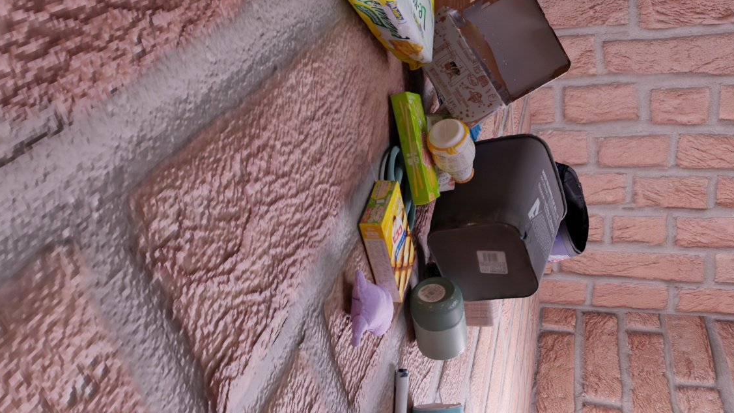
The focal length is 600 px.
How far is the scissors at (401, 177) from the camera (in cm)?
86.8
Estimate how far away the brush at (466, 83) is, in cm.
104.7
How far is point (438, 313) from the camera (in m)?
0.894
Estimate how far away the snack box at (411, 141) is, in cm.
85.4
